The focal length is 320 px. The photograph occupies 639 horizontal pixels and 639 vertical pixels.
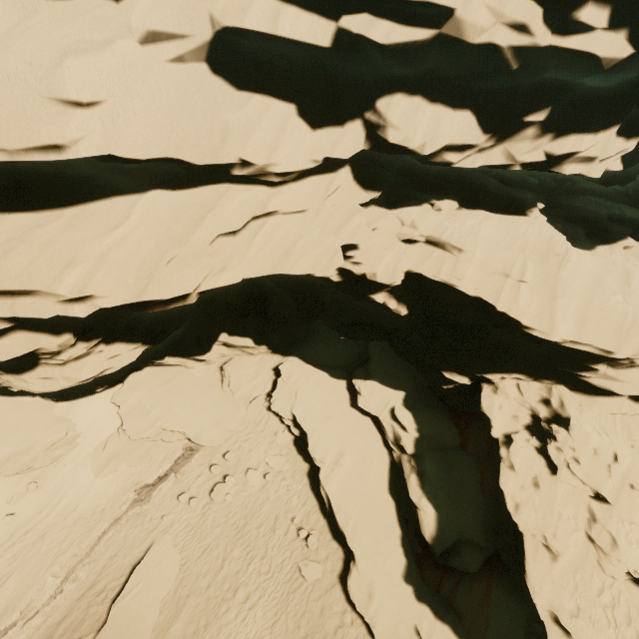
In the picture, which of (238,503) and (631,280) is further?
(238,503)

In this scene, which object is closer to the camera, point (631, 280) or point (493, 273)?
point (493, 273)

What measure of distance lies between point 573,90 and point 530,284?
559cm

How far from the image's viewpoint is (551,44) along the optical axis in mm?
7523

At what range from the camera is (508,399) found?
13.2 metres

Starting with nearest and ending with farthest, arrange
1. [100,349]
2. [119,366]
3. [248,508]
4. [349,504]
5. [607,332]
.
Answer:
[607,332]
[100,349]
[119,366]
[349,504]
[248,508]

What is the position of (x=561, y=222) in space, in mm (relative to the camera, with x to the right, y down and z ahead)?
(10455, -4204, 13797)

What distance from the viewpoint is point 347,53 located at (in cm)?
767

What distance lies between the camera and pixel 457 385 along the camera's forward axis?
15.3m

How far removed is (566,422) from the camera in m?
11.6

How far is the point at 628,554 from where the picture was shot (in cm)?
911

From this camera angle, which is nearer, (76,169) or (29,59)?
(29,59)

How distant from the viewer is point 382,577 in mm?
12031

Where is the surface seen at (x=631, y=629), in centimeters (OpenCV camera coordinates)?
(810, 805, 830)

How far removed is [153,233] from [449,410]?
605 inches

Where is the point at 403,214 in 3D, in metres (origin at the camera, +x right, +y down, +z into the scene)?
(3.10, -3.87, 11.73)

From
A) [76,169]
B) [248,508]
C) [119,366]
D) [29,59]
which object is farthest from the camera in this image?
[248,508]

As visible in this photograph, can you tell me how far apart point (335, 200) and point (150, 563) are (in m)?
16.8

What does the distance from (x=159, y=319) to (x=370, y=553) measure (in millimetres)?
12240

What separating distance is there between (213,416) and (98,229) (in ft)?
42.1

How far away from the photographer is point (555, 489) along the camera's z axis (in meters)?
10.5

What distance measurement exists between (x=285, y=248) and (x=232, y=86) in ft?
13.9

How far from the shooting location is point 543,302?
10.5 m
